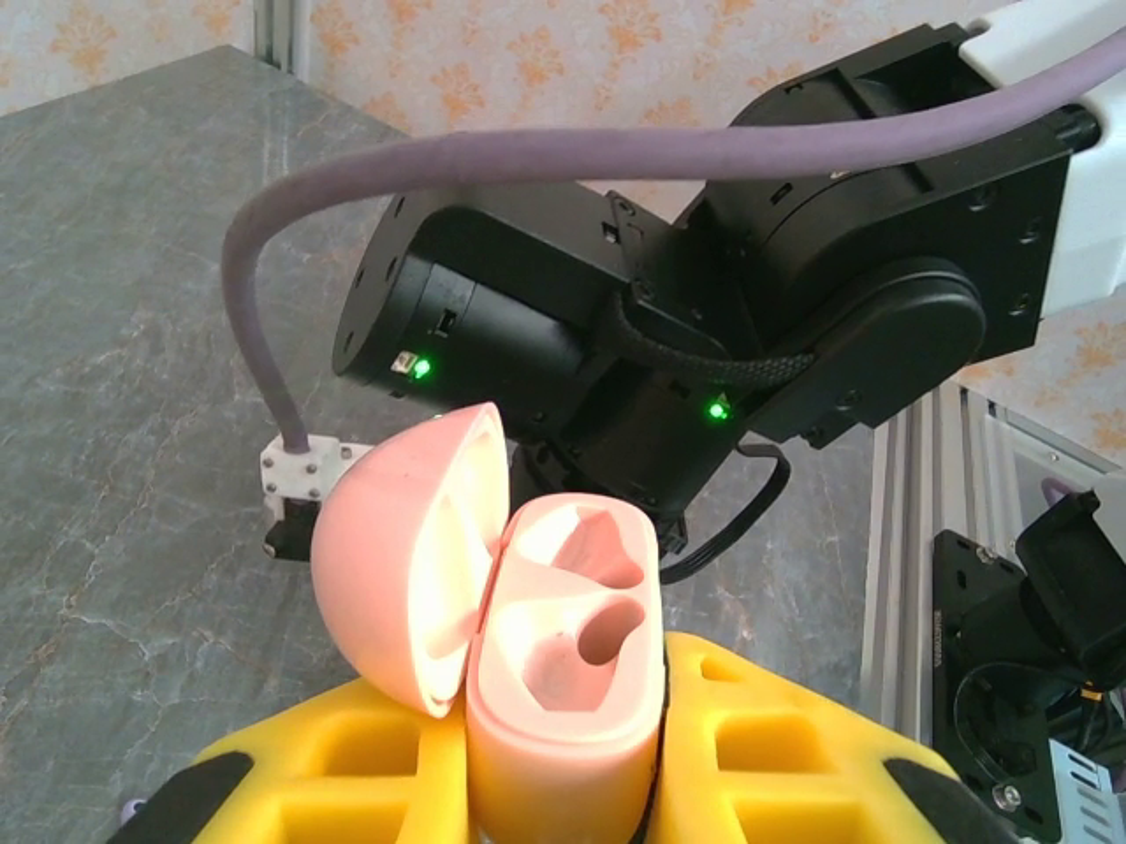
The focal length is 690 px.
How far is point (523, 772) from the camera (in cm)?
6.6
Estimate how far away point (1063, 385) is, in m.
0.629
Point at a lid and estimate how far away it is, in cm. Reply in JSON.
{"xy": [409, 531], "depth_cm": 7.3}
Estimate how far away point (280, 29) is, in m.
0.691
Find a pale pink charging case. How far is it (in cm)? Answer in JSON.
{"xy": [546, 602], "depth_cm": 7.7}
